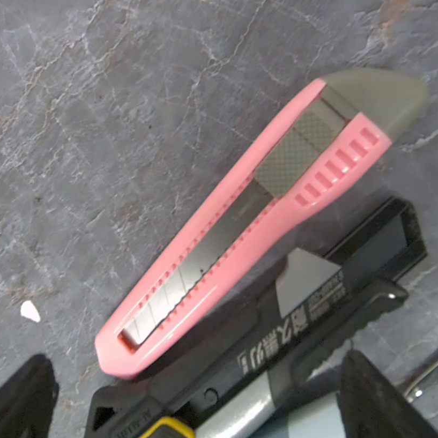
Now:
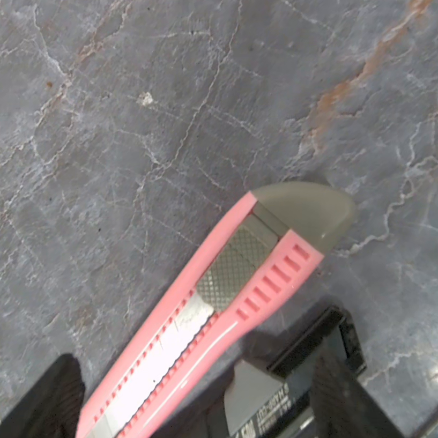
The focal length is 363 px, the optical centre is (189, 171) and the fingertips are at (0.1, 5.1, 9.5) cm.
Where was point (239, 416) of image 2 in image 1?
[290, 300]
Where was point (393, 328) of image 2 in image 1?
out of view
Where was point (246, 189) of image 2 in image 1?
[310, 80]
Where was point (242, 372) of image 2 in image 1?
[296, 259]
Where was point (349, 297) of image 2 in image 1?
[409, 191]
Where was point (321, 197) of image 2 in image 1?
[393, 83]
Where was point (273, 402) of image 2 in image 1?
[326, 289]
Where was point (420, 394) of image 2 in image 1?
out of view
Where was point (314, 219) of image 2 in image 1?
[384, 105]
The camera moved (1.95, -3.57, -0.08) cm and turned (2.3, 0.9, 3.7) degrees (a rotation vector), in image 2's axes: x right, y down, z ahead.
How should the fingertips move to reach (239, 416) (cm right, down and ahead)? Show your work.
Match in image 1: (290, 300)
Lens distortion: small
Without the rotation = (290, 300) rotated by (-2.3, -0.9, -3.7) degrees = (294, 309)
Disparity in y = 309 - 416 = -107 px
Pixels from centre = 309 - 171 = 138 px
Depth = (focal length × move down - pixels from centre × move ahead) / disparity = (363 × (-3.57) - 138 × (-0.08)) / (-107) = (-1295.91 - (-11.04)) / (-107) = -1284.87 / (-107) = 12.0 cm
Right of the camera ≈ 1.7 cm
Down from the camera ≈ 7.5 cm
From the fingertips = (right, down, depth) - fingertips = (1.7, 7.5, 12.0) - (0.1, 5.1, 9.5) = (1.6, 2.4, 2.5) cm
Would the fingertips close on that exact spot? no
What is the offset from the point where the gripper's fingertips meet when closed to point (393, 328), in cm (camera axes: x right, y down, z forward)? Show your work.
Match in image 1: out of view, so can't triangulate
Depth ≈ 12.7 cm
Right of the camera ≈ 7.1 cm
Down from the camera ≈ 5.1 cm
From the fingertips = (right, down, depth) - fingertips = (7.1, 5.1, 12.7) - (0.1, 5.1, 9.5) = (7.0, 0.0, 3.2) cm
Would the fingertips close on that exact spot? no
